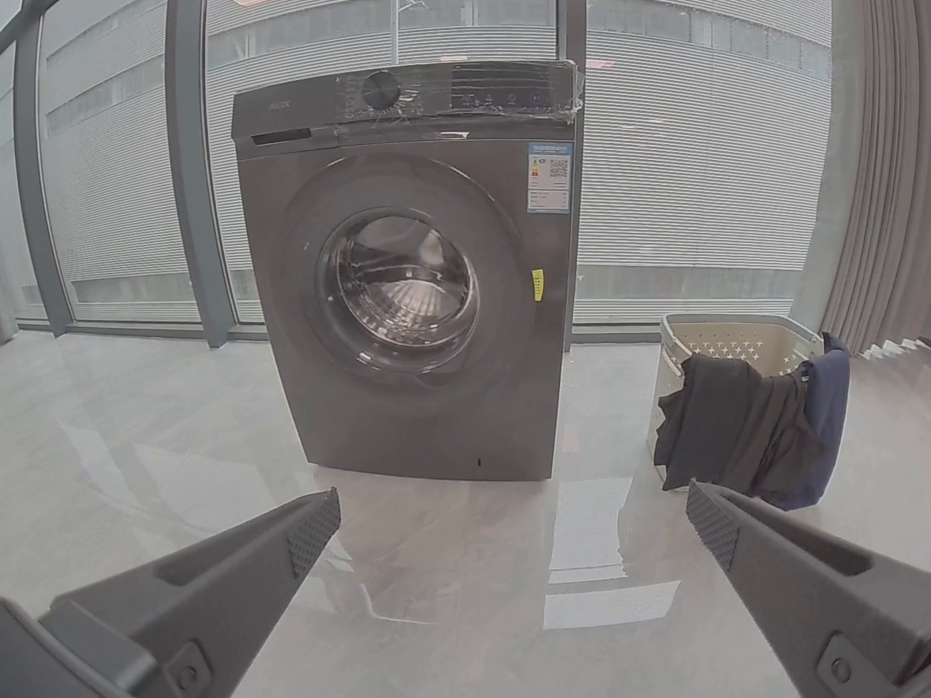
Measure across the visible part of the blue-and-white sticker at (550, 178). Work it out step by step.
Physical span ≈ 10.7 cm
Endpoints: (550, 142), (550, 212)
Span in pixels = 212 − 142 = 70 px
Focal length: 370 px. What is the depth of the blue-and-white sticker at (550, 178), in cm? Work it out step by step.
Distance from the camera = focal length × physical span ÷ span in pixels = 370 × 10.7 ÷ 70 = 56.6 cm
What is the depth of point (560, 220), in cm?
57.2
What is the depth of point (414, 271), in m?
0.65
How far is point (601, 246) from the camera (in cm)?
138.9
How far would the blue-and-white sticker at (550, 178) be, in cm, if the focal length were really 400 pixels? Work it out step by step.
Distance from the camera = focal length × physical span ÷ span in pixels = 400 × 10.7 ÷ 70 = 61.1 cm
